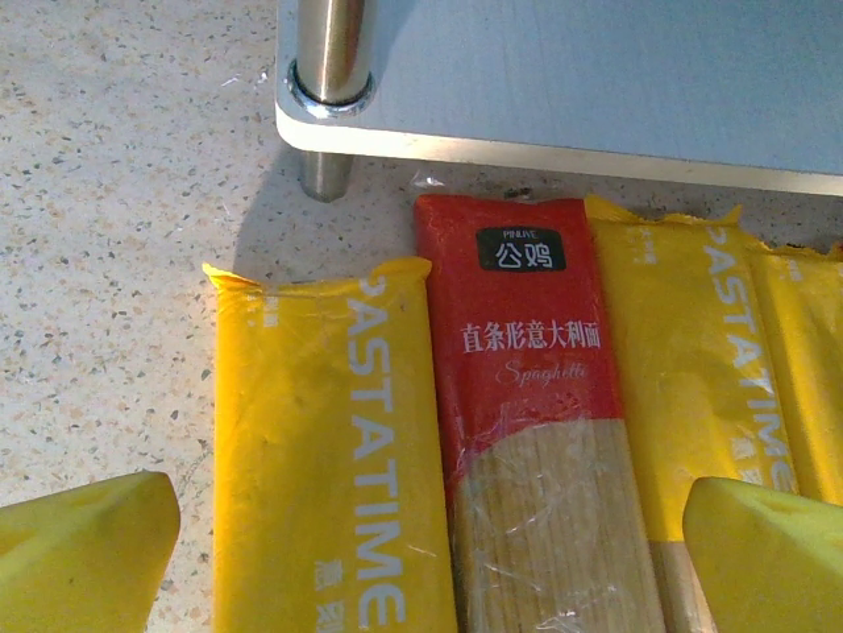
Which horizontal direction does the red pack at column 528, row 396 take toward the shelf leg at column 329, row 52 in this image, right or left? -> left
Considering only the image's vertical axis, to reach the shelf leg at column 329, row 52, which way does the red pack at column 528, row 396 need to move? -> up
